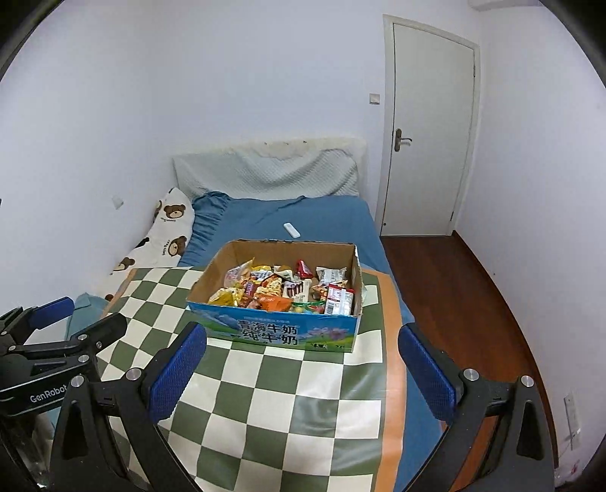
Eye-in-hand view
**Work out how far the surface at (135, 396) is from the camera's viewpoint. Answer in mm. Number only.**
51

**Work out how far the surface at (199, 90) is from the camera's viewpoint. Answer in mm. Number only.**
1276

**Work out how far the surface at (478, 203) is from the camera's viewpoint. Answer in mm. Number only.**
1580

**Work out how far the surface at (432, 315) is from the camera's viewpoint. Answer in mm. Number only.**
1367

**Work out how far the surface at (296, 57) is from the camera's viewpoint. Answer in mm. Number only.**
1167

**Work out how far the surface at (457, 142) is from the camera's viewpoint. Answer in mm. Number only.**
1472

